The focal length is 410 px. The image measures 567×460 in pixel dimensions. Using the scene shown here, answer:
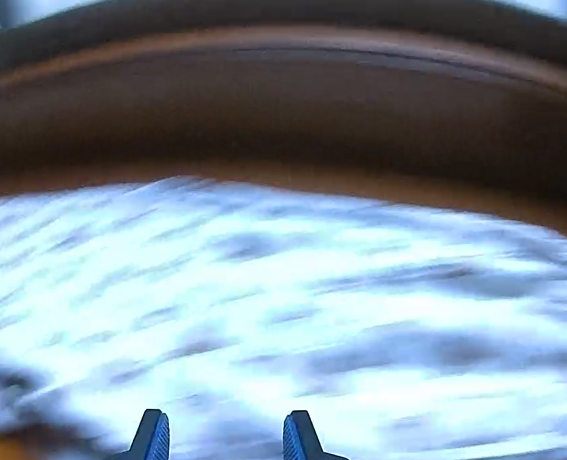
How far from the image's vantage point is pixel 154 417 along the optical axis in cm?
10.3

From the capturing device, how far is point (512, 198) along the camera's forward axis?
13.51 inches

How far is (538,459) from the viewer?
15.6 cm

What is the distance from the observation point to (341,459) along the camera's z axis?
0.09m

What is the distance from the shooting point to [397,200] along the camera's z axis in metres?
0.34

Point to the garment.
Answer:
(252, 322)
